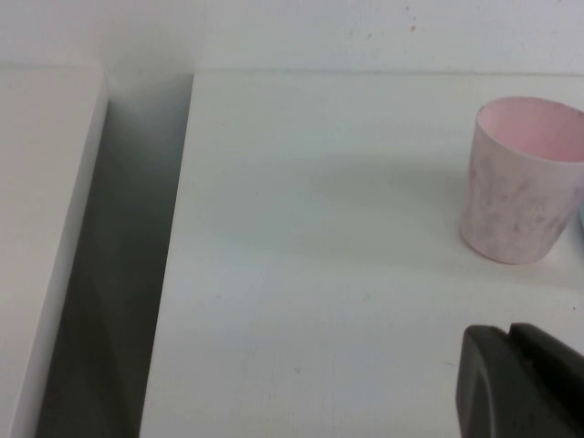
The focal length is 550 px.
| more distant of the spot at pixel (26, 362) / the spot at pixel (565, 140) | the spot at pixel (565, 140) |
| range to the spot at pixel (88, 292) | 775 millimeters |
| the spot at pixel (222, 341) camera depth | 314 millimeters |
